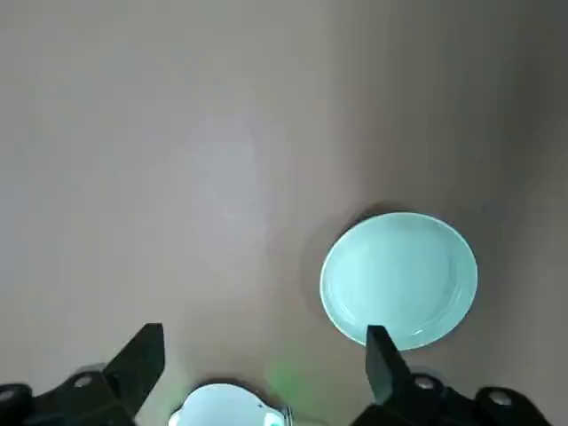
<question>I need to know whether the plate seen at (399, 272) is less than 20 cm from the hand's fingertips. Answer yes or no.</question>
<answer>No.</answer>
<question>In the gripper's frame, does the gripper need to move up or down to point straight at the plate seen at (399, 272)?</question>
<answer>Down.</answer>
